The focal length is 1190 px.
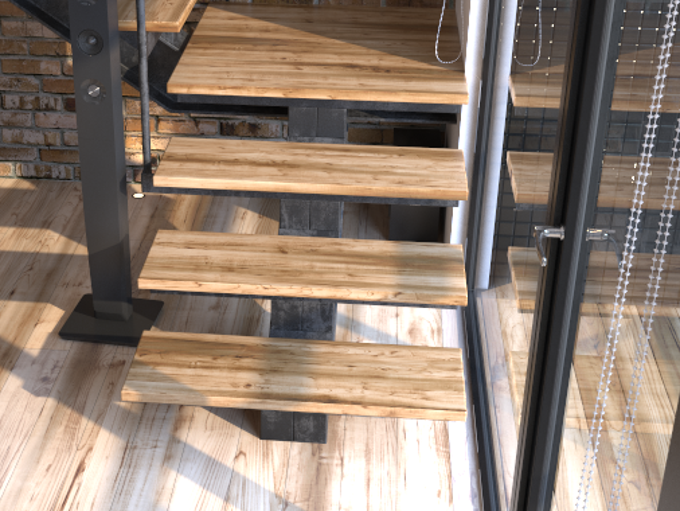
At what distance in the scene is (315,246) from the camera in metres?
3.39

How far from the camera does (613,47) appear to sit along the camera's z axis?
5.90 ft

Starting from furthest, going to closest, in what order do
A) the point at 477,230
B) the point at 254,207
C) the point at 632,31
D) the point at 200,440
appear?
the point at 254,207
the point at 477,230
the point at 200,440
the point at 632,31

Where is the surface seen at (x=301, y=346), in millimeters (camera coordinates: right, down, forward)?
(-106, 248, 3262)

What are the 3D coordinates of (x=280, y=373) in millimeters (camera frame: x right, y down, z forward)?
(-159, 310, 3139)

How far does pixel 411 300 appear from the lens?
318cm

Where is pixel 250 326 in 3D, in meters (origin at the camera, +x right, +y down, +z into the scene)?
(-0.28, 0.22, 3.71)

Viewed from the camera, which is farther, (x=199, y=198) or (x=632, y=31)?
(x=199, y=198)

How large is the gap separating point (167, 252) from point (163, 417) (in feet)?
1.51

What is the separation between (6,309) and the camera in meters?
3.74

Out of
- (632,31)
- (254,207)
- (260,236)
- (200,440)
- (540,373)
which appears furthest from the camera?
(254,207)

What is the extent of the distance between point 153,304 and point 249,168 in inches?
25.1

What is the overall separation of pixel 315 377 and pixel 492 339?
47 cm

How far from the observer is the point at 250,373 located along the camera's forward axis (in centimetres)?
313

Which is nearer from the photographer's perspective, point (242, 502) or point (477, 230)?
point (242, 502)

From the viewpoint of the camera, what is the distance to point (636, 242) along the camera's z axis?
62.3 inches

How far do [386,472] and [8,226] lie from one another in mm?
1891

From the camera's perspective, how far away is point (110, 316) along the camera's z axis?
3652mm

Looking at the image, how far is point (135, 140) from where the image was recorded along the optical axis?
14.9 feet

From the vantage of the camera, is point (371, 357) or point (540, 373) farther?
point (371, 357)

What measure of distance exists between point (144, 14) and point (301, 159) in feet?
2.01

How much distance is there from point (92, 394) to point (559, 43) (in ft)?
5.78

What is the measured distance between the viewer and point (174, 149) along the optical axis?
351 cm
